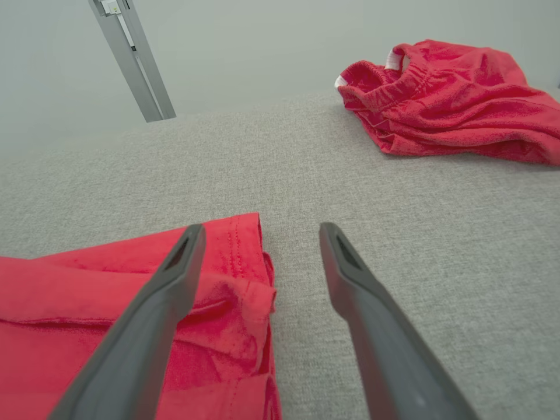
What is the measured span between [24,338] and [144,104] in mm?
638

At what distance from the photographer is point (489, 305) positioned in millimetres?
147

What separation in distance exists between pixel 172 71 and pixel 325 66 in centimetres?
34.1

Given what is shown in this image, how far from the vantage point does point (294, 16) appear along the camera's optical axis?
57.5 cm

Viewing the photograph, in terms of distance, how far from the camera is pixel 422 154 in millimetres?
227

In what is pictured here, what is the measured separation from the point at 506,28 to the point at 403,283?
2.511 ft

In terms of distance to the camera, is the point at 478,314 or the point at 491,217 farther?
the point at 491,217

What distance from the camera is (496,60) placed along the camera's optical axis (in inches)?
9.28

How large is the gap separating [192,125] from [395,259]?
0.27m

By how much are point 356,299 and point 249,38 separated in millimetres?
645

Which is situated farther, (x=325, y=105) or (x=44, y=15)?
(x=44, y=15)

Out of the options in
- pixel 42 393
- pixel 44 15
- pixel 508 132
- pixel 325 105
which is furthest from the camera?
pixel 44 15

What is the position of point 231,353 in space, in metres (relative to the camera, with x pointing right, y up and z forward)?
(-0.022, -0.064, 0.127)

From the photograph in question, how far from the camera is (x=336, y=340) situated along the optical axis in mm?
142

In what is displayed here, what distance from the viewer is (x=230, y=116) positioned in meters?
0.34

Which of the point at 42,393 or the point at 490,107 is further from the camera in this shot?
the point at 490,107

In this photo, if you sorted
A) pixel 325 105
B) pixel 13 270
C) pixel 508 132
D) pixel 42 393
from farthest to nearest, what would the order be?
pixel 325 105 > pixel 508 132 > pixel 13 270 > pixel 42 393

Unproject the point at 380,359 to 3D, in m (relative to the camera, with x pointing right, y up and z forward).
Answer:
(0.022, -0.034, 0.067)

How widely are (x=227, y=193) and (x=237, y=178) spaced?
0.02 m

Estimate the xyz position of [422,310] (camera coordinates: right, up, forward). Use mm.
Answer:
(69, -49, 148)

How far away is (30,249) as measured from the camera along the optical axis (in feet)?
0.67

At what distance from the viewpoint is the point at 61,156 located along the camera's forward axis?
0.32 metres

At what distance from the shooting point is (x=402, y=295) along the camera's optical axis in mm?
154
